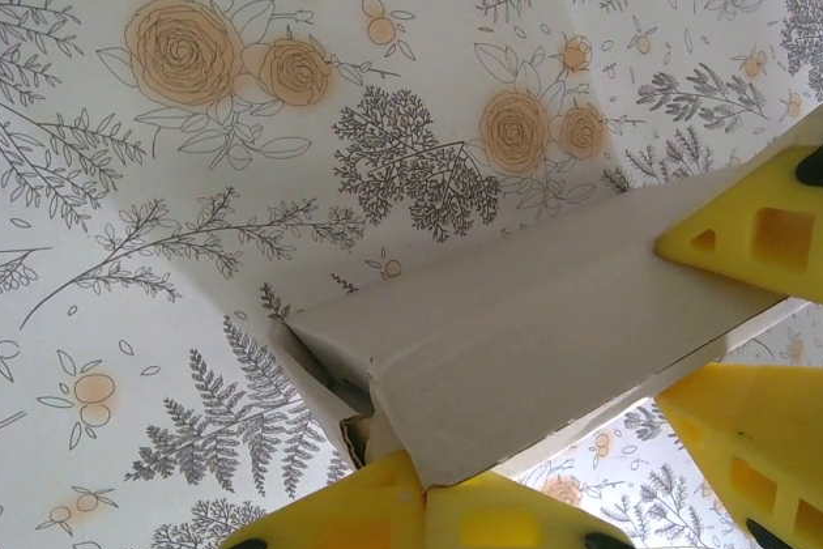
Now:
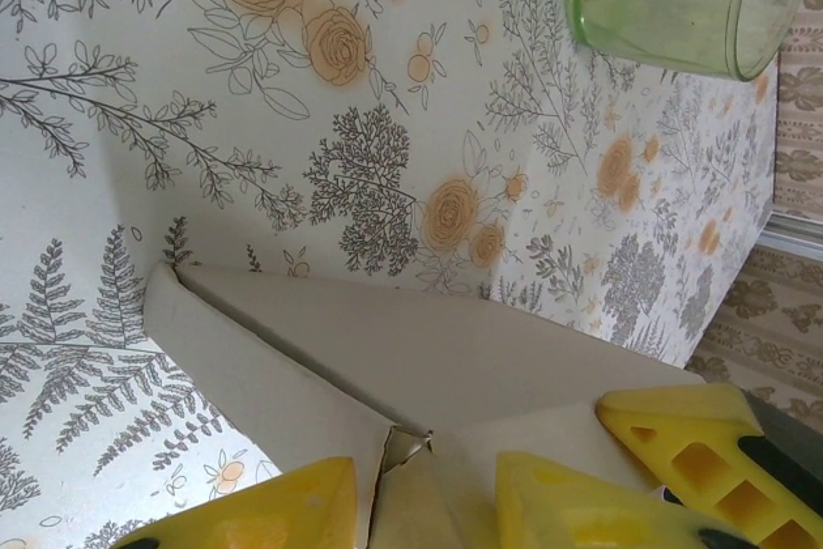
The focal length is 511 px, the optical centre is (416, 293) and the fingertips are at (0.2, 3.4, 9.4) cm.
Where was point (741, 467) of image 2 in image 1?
[822, 206]
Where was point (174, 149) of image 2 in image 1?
[226, 239]
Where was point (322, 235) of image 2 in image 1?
[391, 229]
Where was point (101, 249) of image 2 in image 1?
[224, 339]
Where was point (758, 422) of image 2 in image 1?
[817, 136]
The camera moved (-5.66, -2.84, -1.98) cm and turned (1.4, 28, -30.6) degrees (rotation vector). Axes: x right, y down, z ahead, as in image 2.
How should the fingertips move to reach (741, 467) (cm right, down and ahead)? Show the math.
In image 1: (822, 206)
Lens distortion: small
Corrected for the turn = (822, 206) rotated by (-1.4, -28, 30.6) degrees = (507, 351)
Disparity in x = 507 - 741 = -234 px
Pixels from centre = 507 - 416 = 91 px
Depth = (focal length · move right - pixels from centre · move ahead) / disparity = (511 · (-5.66) - 91 · (-1.98)) / (-234) = (-2892.26 - (-180.18)) / (-234) = -2712.08 / (-234) = 11.6 cm
Right of the camera = (x - centre x) · depth / focal length = (741 - 416) · 11.6 / 511 = 7.4 cm
Down from the camera = (y - centre y) · depth / focal length = (467 - 293) · 11.6 / 511 = 3.9 cm
From the fingertips = (right, down, depth) - fingertips = (7.4, 3.9, 11.6) - (0.2, 3.4, 9.4) = (7.2, 0.5, 2.2) cm
Is that point where the fingertips would close? no
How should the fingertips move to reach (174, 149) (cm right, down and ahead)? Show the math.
In image 1: (226, 239)
Lens distortion: small
Corrected for the turn = (226, 239) rotated by (-1.4, -28, 30.6) degrees = (-56, 31)
Disparity in x = -56 - 174 = -230 px
Pixels from centre = -56 - 416 = -472 px
Depth = (focal length · move right - pixels from centre · move ahead) / disparity = (511 · (-5.66) - (-472) · (-1.98)) / (-230) = (-2892.26 - 934.56) / (-230) = -3826.82 / (-230) = 16.6 cm
Right of the camera = (x - centre x) · depth / focal length = (174 - 416) · 16.6 / 511 = -7.9 cm
Down from the camera = (y - centre y) · depth / focal length = (149 - 293) · 16.6 / 511 = -4.7 cm
From the fingertips = (right, down, depth) - fingertips = (-7.9, -4.7, 16.6) - (0.2, 3.4, 9.4) = (-8.1, -8.1, 7.2) cm
Is that point where the fingertips would close? no
